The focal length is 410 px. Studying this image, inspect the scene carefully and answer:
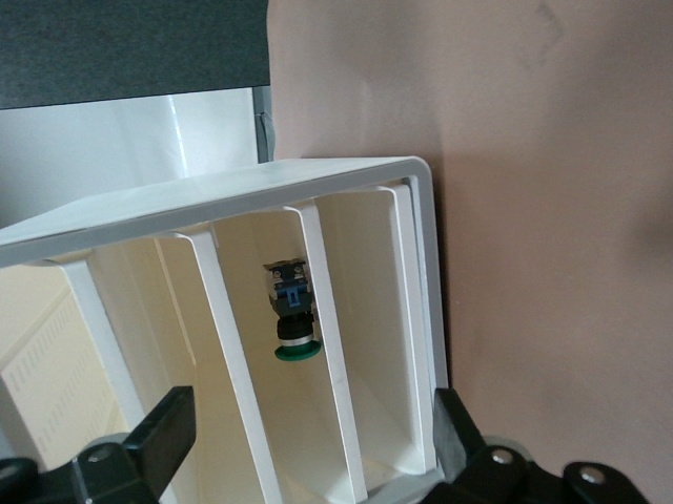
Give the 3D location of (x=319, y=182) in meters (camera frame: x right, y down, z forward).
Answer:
(-0.012, -0.045, 0.246)

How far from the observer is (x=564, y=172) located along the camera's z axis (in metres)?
0.188

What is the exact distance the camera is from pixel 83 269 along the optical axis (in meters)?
0.217

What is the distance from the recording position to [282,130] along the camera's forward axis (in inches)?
25.39

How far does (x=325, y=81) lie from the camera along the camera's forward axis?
432mm

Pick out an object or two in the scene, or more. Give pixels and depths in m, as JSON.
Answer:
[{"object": "green-capped button", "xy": [291, 316], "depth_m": 0.319}]

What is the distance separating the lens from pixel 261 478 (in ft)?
0.930

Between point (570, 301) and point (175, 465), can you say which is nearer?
point (175, 465)

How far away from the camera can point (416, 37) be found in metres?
0.270

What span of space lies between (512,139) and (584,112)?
4.2cm

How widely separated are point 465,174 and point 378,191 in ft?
0.206

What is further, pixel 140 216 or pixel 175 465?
pixel 140 216

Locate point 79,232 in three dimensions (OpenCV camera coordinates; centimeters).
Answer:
(-13.6, -1.3, 21.1)

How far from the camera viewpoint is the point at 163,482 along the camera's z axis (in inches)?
4.97

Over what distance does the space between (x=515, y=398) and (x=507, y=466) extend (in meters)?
0.175

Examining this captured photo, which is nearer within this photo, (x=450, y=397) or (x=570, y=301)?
(x=450, y=397)

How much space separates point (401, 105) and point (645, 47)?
177 mm

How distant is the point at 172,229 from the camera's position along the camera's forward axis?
227mm
